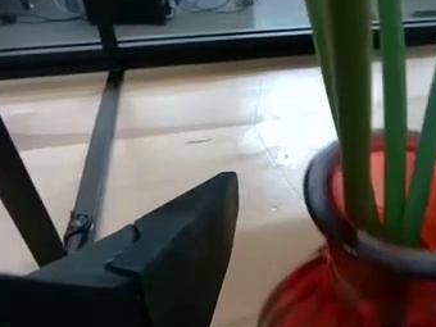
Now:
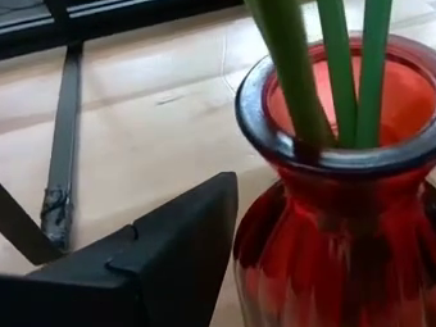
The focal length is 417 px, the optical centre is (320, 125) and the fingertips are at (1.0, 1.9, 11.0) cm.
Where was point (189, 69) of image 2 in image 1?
[221, 113]
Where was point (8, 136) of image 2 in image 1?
[44, 152]
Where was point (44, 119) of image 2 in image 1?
[79, 141]
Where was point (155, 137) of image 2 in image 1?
[182, 176]
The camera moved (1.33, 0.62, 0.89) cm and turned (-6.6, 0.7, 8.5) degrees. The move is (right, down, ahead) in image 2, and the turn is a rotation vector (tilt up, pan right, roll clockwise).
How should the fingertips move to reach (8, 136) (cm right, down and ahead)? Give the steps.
Same point in image 1: (44, 152)
Lens distortion: small
Corrected for the turn = (44, 152) rotated by (6.6, -0.7, -8.5) degrees = (42, 145)
Disparity in x = 42 - 8 = 34 px
Pixels from centre = 42 - 320 = -278 px
Depth = (focal length × move right - pixels from centre × move ahead) / disparity = (417 × 1.33 - (-278) × 0.89) / 34 = (554.61 - (-247.42)) / 34 = 802.03 / 34 = 23.6 cm
Right of the camera ≈ -17.9 cm
Down from the camera ≈ 0.7 cm
From the fingertips = (right, down, depth) - fingertips = (-17.9, 0.7, 23.6) - (1.0, 1.9, 11.0) = (-18.9, -1.2, 12.6) cm
Between the fingers? no
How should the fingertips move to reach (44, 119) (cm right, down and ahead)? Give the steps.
Same point in image 1: (79, 141)
Lens distortion: small
Corrected for the turn = (79, 141) rotated by (6.6, -0.7, -8.5) degrees = (74, 129)
Disparity in x = 74 - 44 = 30 px
Pixels from centre = 74 - 320 = -246 px
Depth = (focal length × move right - pixels from centre × move ahead) / disparity = (417 × 1.33 - (-246) × 0.89) / 30 = (554.61 - (-218.94)) / 30 = 773.55 / 30 = 25.8 cm
Right of the camera ≈ -17.3 cm
Down from the camera ≈ -0.3 cm
From the fingertips = (right, down, depth) - fingertips = (-17.3, -0.3, 25.8) - (1.0, 1.9, 11.0) = (-18.3, -2.2, 14.8) cm
Between the fingers? no
